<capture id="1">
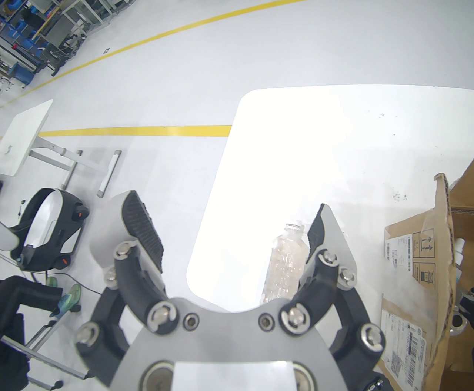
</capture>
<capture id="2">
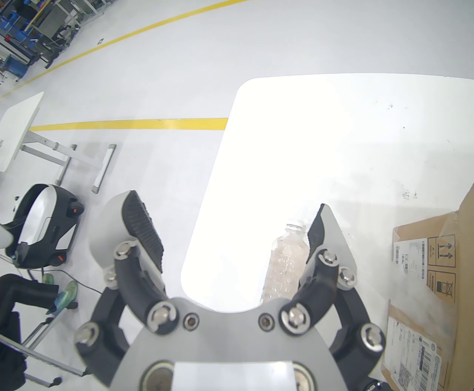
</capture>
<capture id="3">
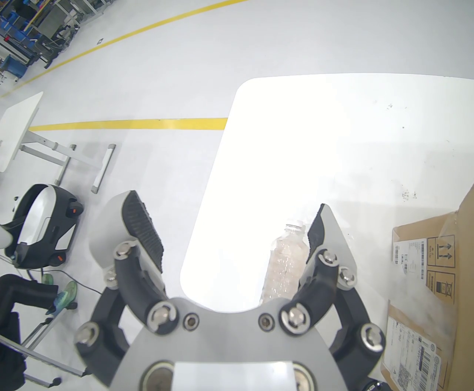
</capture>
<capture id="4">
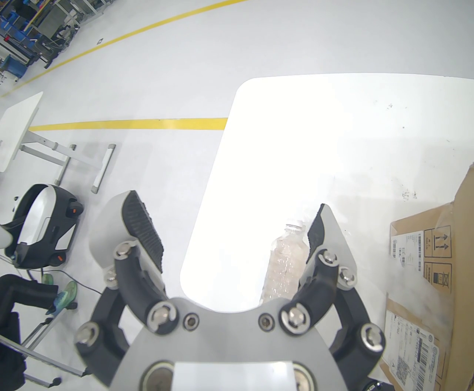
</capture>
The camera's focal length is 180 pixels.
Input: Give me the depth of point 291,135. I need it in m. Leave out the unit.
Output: 0.4
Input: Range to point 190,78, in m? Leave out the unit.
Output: 1.5
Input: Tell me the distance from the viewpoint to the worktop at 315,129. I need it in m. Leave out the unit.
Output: 0.4
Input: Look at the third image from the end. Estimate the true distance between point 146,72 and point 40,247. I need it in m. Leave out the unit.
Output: 1.9
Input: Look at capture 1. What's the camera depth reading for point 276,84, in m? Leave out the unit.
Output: 1.2
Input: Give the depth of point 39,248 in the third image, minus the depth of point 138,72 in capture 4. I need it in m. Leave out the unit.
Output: -0.6
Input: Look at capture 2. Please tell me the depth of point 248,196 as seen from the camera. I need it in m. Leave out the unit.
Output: 0.4
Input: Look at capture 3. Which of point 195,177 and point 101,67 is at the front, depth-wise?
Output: point 195,177
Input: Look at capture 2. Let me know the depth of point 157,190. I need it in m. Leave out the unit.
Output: 1.3
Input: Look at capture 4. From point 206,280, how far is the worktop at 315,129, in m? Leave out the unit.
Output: 0.4
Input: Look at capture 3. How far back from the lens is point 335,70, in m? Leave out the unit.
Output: 1.1
